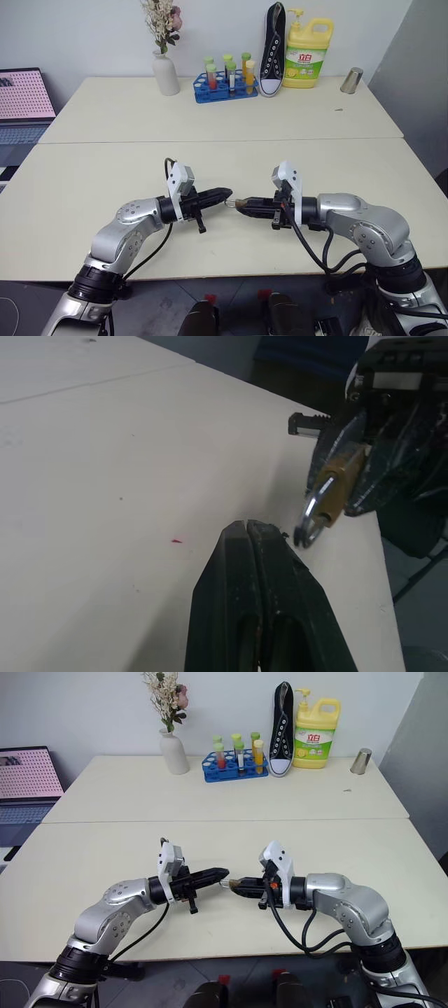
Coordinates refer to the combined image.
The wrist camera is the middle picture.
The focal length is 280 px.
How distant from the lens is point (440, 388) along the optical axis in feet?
0.384

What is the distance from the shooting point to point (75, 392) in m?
0.319

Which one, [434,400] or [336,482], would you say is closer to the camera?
[336,482]

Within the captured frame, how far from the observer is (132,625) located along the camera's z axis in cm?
14.1

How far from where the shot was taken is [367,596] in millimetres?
205

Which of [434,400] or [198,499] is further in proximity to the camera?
[198,499]

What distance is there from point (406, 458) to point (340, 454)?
0.084ft

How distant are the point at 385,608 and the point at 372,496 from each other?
147 millimetres

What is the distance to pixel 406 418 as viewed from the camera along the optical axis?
113 millimetres

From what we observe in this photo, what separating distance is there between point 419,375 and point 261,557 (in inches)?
4.37

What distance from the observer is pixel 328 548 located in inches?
9.22

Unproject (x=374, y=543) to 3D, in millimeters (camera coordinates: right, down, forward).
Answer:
(145, 36, 262)

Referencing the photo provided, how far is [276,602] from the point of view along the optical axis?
60 mm

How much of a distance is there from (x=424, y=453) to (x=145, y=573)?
0.155 metres

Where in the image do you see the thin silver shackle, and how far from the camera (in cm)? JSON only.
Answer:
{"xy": [311, 519], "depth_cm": 9.6}

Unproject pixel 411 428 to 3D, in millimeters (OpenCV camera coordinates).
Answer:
(76, -31, 109)

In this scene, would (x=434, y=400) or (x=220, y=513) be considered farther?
(x=220, y=513)

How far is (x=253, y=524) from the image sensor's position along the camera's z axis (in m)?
0.091
